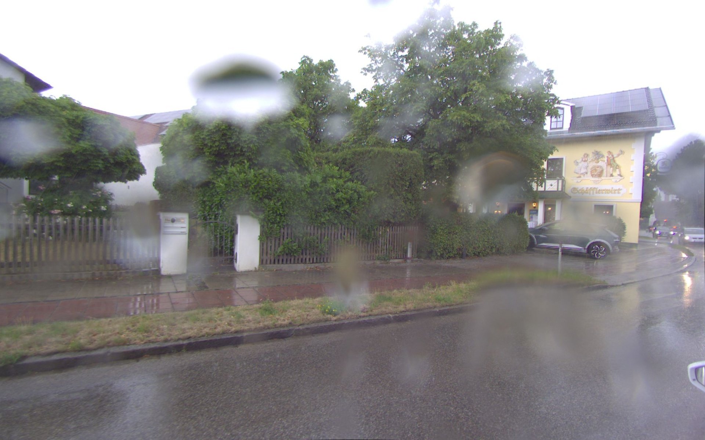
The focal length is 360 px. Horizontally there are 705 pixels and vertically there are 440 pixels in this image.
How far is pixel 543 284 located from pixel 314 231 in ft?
18.6

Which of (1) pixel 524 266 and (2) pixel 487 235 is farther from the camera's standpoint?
(2) pixel 487 235

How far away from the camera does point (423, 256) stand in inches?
484

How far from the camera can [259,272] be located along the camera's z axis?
8.38 m

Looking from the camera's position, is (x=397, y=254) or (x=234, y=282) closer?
(x=234, y=282)

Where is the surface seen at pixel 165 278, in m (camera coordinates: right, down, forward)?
(-3.91, 1.11, 7.44)

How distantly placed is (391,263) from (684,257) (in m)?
16.7

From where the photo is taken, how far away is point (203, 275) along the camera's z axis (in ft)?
25.0

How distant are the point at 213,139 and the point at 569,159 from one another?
23.1 m

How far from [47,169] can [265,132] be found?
5899 mm

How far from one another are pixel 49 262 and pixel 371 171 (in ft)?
24.9

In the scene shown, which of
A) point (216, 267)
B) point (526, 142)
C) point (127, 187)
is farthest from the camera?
point (127, 187)

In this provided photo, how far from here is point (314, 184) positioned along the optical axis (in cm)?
947

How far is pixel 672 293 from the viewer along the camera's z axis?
8.23 m

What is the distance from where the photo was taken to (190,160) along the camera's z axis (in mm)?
8268

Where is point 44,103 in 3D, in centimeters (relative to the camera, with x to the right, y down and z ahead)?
(-785, -290, 915)

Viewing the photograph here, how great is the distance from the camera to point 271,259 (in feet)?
29.0

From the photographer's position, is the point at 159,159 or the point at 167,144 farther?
the point at 159,159

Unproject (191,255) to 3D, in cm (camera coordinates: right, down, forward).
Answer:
(-412, 79, 913)

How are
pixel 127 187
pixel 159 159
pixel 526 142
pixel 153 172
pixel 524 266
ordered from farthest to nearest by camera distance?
1. pixel 127 187
2. pixel 153 172
3. pixel 526 142
4. pixel 524 266
5. pixel 159 159

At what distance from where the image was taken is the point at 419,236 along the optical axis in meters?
12.5

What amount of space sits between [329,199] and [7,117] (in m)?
7.80

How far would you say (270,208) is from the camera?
8639mm
